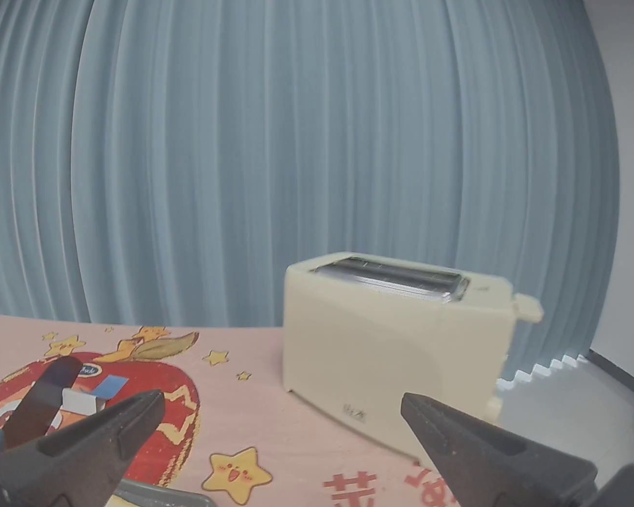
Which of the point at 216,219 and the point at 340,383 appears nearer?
the point at 340,383

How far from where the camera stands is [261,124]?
84.3cm

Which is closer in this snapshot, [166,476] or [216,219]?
[166,476]

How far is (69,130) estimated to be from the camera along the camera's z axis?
707 millimetres

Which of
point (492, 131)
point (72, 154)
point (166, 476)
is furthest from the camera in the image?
point (492, 131)

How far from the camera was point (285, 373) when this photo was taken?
289 millimetres

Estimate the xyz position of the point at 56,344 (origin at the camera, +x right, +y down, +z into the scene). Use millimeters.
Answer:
(-487, 165, 313)

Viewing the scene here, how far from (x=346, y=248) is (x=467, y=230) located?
0.533m

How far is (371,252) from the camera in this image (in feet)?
3.273

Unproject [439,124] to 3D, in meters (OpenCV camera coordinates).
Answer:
(0.499, -0.520, 0.932)

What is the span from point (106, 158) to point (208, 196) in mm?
484

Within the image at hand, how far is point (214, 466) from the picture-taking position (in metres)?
0.176

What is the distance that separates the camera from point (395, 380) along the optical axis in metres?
0.196

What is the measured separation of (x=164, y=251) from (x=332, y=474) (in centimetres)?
94.4

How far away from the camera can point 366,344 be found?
0.210 meters

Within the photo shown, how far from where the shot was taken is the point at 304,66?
0.823m

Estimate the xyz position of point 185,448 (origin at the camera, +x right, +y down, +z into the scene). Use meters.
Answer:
(-0.126, 0.194, 0.190)

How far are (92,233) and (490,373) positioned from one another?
4.031 feet

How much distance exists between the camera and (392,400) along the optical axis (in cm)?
19.8

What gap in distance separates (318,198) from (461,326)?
2.606 ft

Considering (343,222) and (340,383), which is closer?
(340,383)

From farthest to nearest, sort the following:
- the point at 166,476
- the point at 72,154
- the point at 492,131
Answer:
the point at 492,131 → the point at 72,154 → the point at 166,476

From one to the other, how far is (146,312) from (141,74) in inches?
38.91
